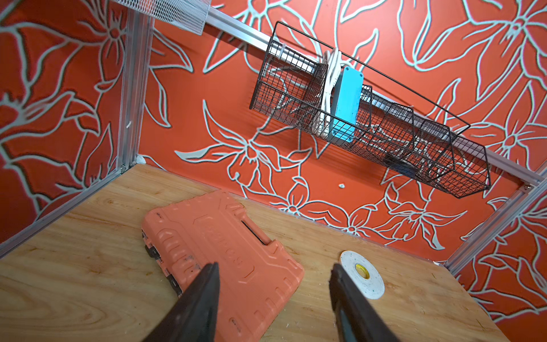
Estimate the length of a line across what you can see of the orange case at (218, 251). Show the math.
True span ≈ 26.0 cm
Edge pixels: (180, 202), (272, 321)
Apparent span = sqrt((272 - 180)^2 + (321 - 202)^2) = 150 px
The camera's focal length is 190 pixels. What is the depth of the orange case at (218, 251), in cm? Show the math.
Distance from the camera = focal length * true span / apparent span = 190 * 26.0 / 150 = 32.9 cm
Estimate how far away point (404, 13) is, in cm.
44.0
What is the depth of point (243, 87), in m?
0.496
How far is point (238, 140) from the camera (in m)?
0.551
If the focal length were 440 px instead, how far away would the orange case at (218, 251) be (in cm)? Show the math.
Distance from the camera = focal length * true span / apparent span = 440 * 26.0 / 150 = 76.3 cm
